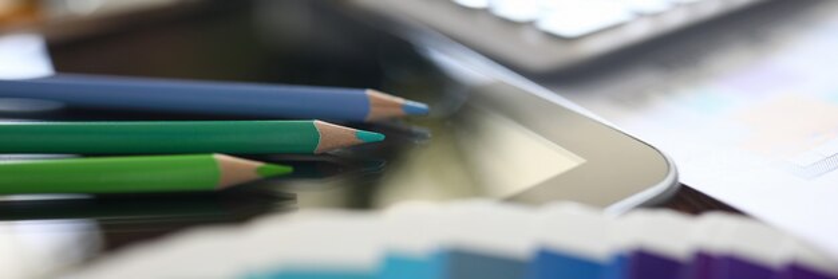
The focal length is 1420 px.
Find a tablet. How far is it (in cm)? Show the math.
Pixel: (487, 144)
Opposite edges: (271, 160), (668, 160)
Apparent size = 668 - 271 = 397 px
Real size ≈ 8.5 cm
Distance from the camera = focal length · real size / apparent size = 1420 · 8.5 / 397 = 30.4 cm
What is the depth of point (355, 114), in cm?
31.4
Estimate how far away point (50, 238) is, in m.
0.27
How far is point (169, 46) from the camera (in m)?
0.38
